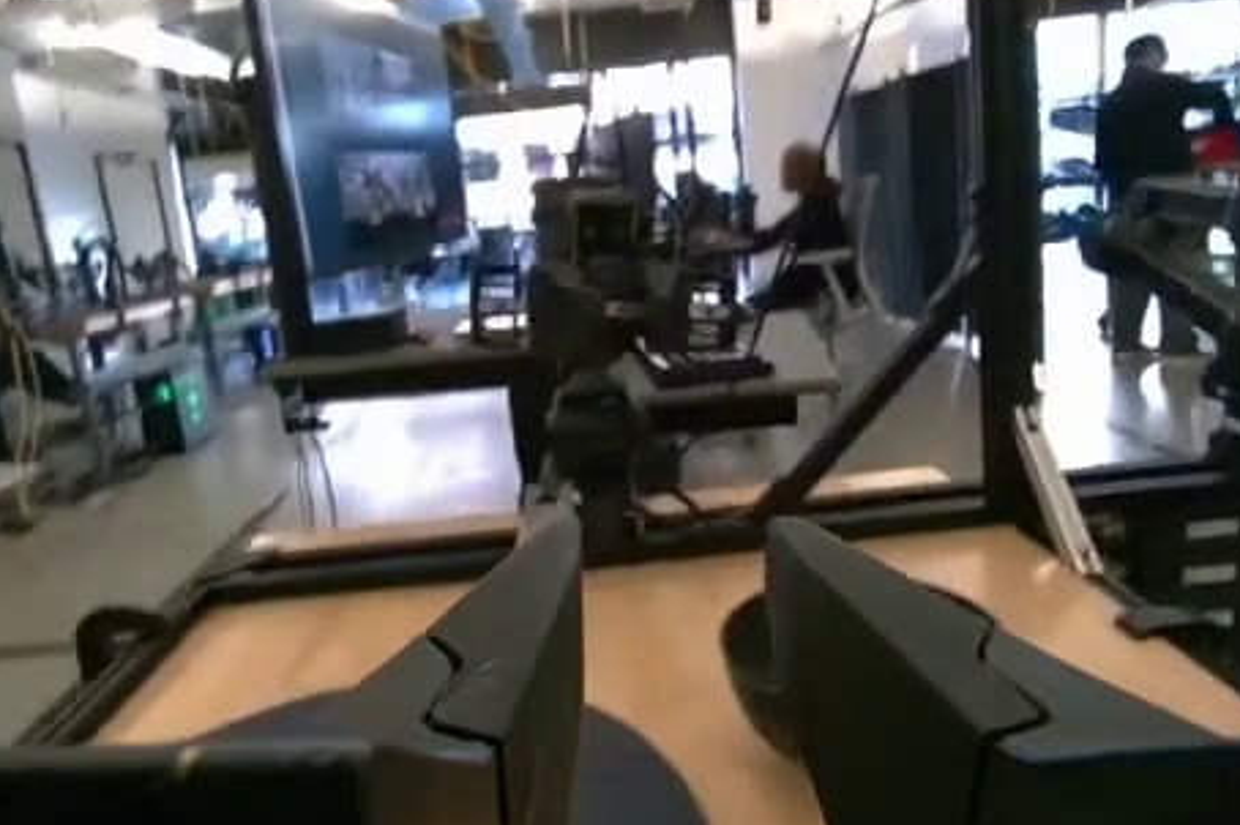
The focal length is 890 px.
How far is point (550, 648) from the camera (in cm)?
7.5
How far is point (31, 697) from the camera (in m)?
2.39
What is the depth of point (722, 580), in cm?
71.7
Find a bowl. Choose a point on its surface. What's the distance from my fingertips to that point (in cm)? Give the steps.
Where the fingertips would meet: at (668, 549), depth ≈ 11.0 cm
Bowl: at (747, 635), depth ≈ 51.2 cm
Forward = object depth − fingertip depth = 51.2 − 11.0 = 40.2 cm
Right of the fingertips ≈ 8.3 cm
Down from the fingertips ≈ 12.0 cm
Total distance = √(forward² + right² + down²) = √(40.2² + 8.3² + 12.0²) = 42.8 cm
